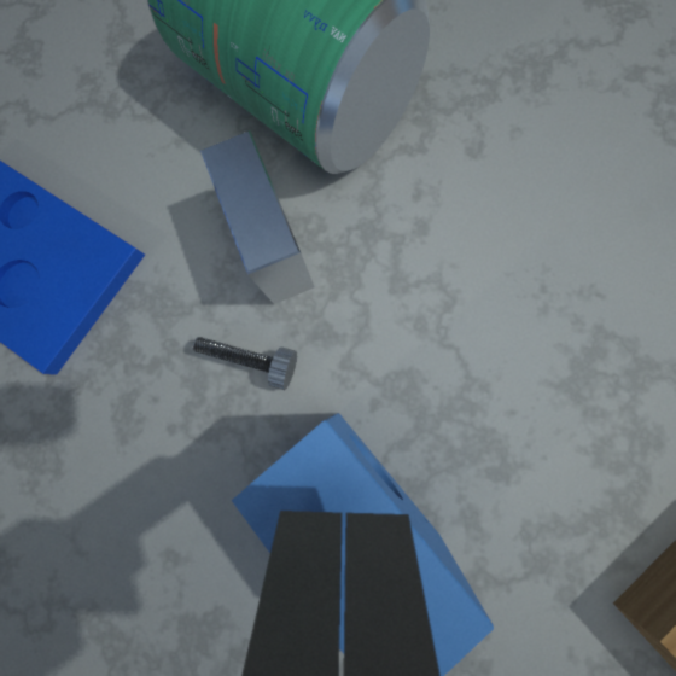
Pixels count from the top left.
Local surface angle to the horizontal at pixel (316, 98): 55 deg
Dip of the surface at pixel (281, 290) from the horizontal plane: 90 deg
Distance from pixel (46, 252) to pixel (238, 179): 12.0 centimeters
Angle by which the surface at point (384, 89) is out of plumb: 0 deg
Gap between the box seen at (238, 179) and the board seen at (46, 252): 5.4 centimeters
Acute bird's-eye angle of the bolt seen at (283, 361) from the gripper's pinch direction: 15 deg
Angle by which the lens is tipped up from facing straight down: 10 deg
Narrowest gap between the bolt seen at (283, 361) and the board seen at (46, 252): 5.6 centimeters
